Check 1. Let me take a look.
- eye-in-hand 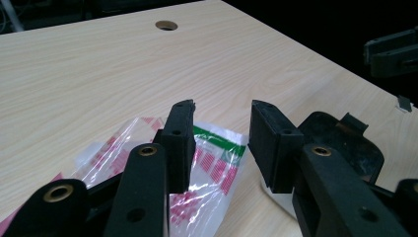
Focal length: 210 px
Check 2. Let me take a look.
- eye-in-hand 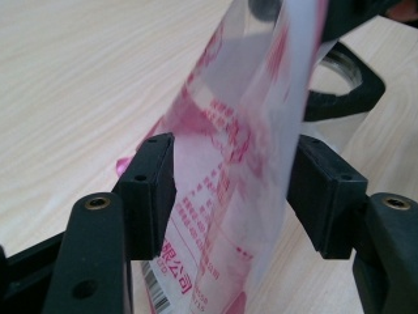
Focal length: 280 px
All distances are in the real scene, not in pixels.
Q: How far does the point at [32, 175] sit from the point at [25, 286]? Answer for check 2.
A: 186 mm.
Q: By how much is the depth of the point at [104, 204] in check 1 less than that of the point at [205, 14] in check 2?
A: 340 mm.
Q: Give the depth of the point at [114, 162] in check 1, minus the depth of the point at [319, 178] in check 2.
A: 103 mm.
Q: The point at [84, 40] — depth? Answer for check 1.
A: 387 mm.
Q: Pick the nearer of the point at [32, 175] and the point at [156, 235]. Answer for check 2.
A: The point at [156, 235].
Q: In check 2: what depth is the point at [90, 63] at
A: 315 mm.
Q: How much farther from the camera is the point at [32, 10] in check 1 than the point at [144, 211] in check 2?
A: 1464 mm.
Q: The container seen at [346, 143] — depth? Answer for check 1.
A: 199 mm.
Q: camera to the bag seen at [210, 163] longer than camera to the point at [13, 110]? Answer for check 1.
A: No.
